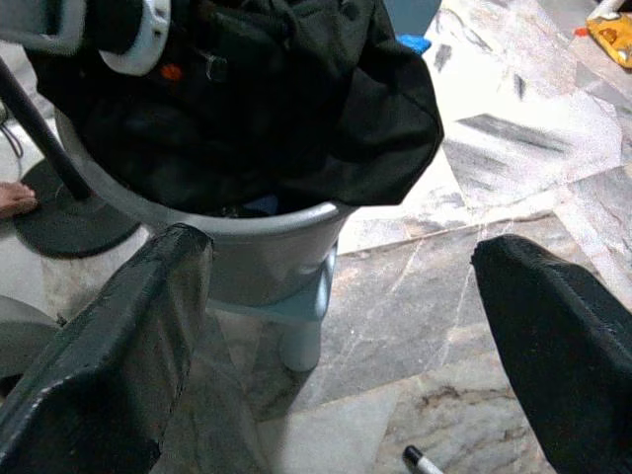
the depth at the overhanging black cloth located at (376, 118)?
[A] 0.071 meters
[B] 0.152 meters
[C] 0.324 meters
[C]

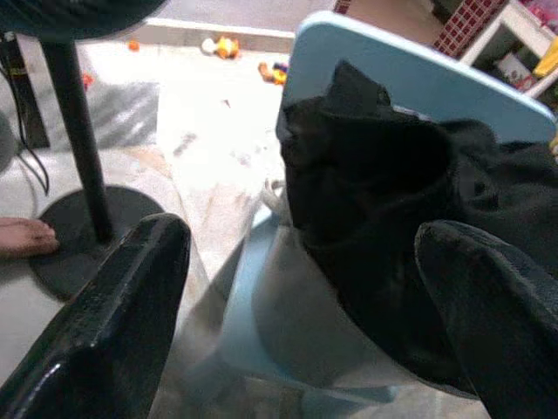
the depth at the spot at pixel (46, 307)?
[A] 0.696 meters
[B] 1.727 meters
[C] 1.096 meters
[A]

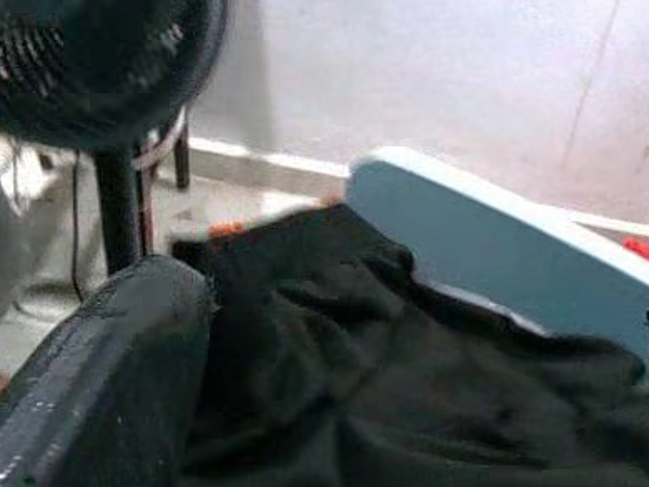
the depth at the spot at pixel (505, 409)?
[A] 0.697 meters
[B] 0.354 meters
[B]

